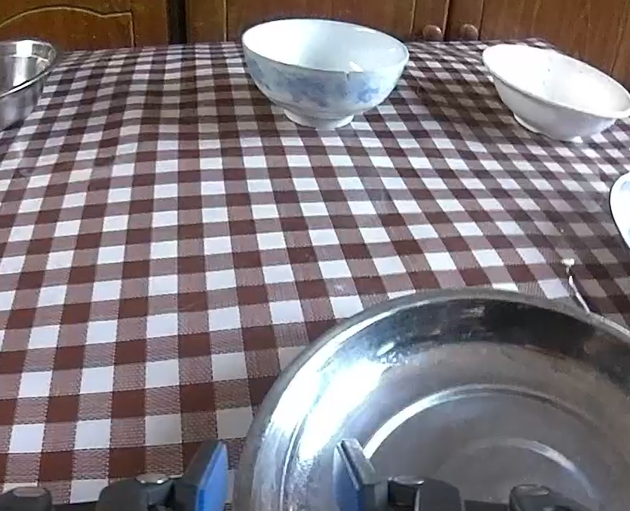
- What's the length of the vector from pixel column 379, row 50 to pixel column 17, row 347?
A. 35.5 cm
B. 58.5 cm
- A
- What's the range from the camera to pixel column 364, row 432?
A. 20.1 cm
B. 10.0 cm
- A
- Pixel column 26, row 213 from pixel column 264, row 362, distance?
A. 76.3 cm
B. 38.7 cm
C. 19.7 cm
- C
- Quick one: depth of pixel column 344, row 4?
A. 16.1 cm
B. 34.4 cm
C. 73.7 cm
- C
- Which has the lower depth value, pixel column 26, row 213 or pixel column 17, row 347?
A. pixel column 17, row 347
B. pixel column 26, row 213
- A
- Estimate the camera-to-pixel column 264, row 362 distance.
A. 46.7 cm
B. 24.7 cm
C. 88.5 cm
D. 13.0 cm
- B
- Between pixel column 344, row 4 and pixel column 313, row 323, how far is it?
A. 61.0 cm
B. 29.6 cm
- A
